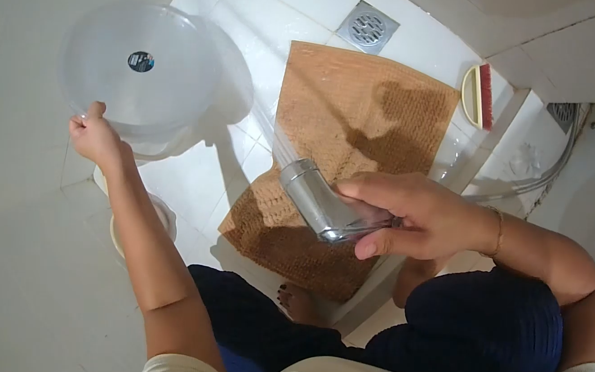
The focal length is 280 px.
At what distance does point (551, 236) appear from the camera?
0.568ft

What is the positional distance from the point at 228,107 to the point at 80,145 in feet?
1.253

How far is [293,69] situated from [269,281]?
1.681 feet

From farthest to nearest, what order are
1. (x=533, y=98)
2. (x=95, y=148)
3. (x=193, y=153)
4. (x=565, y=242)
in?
1. (x=193, y=153)
2. (x=533, y=98)
3. (x=95, y=148)
4. (x=565, y=242)

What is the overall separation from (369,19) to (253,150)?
393mm

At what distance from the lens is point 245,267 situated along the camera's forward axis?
0.686m

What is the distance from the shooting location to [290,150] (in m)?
0.572

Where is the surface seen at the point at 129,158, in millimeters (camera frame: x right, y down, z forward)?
(-222, -32, 316)

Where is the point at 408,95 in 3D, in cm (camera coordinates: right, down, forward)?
(22.6, -18.5, 51.1)

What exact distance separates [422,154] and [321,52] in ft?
0.992

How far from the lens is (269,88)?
582 mm

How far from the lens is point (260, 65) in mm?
573

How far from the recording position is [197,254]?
0.718 metres

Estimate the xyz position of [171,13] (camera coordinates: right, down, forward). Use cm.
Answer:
(-26.5, -34.4, 44.0)

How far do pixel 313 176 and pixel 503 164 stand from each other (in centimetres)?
48.8

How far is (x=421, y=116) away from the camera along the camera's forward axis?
517 mm

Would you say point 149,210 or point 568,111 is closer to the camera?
point 149,210

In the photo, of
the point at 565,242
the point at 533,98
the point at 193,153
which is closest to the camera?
the point at 565,242

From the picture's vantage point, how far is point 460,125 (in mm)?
504

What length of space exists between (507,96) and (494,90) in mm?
37

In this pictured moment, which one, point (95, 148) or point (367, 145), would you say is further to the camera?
point (367, 145)

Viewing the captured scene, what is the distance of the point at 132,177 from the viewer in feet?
1.013

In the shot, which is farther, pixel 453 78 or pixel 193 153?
pixel 193 153
